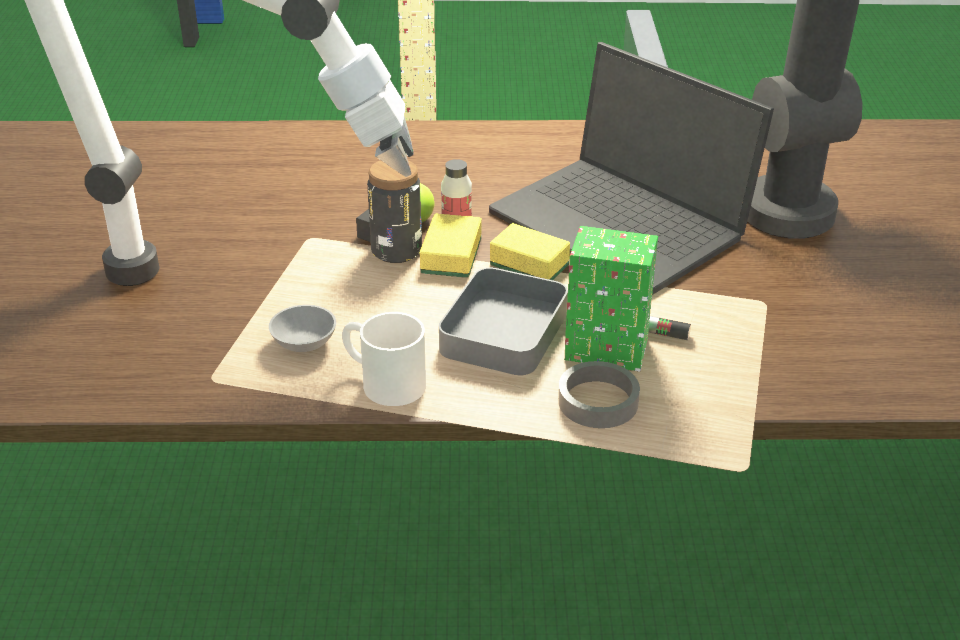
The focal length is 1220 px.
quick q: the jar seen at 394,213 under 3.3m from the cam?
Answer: Yes
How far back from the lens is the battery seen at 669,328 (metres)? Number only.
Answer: 1.51
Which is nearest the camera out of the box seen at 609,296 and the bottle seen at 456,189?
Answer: box
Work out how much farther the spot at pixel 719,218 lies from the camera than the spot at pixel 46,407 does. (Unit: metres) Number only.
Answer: 0.30
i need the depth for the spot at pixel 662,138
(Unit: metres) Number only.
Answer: 1.74
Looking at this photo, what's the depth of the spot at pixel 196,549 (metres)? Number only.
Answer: 2.06
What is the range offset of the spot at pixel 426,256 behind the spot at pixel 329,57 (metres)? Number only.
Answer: 0.22
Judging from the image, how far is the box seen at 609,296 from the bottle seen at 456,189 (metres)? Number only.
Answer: 0.35
